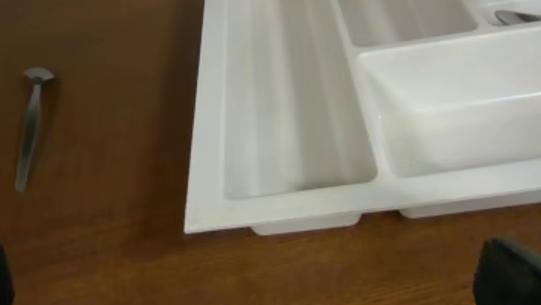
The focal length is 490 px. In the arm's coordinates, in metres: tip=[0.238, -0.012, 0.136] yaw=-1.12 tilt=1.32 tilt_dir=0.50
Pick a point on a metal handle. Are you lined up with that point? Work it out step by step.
Metal handle: pixel (31, 123)
Spot straight below the gripper: below the image
Gap right in the image ≈ -0.194 m
Gap up in the image ≈ 0.218 m
Image right, in the arm's axes = (cos(yaw), sin(yaw)) = (cos(-1.12), sin(-1.12)) = (0.436, -0.900)
Image up, in the arm's axes = (-sin(yaw), cos(yaw)) = (0.900, 0.436)
Move = gap right · image right + gap up · image up = -0.194 · (0.436, -0.900) + 0.218 · (0.900, 0.436) = (0.112, 0.270) m
New position = tip + move = (0.238, -0.012) + (0.112, 0.270) = (0.350, 0.258) m
Length of the move = √(0.112² + 0.270²) = 0.292 m
Lined up (within 0.02 m)? 0.292 ≥ 0.02, so no
